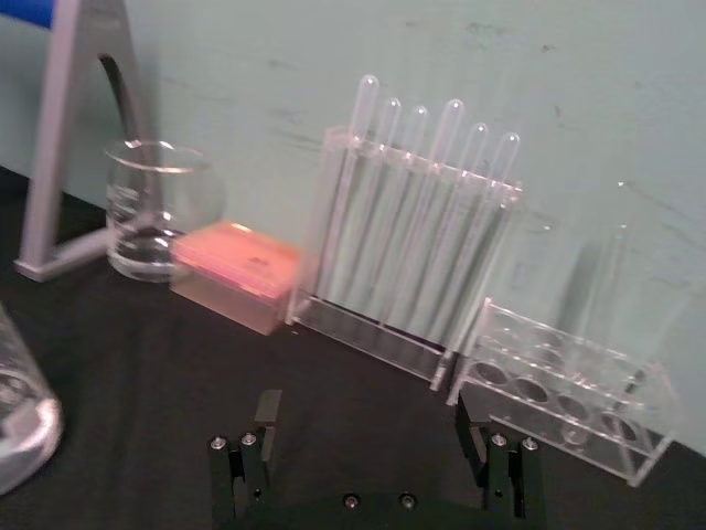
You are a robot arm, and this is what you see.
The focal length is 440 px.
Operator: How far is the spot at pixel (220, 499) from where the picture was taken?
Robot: approximately 12.2 cm
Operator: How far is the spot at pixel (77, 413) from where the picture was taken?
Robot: approximately 27.8 cm
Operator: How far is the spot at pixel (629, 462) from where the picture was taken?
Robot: approximately 35.2 cm
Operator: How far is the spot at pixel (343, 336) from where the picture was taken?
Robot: approximately 42.1 cm
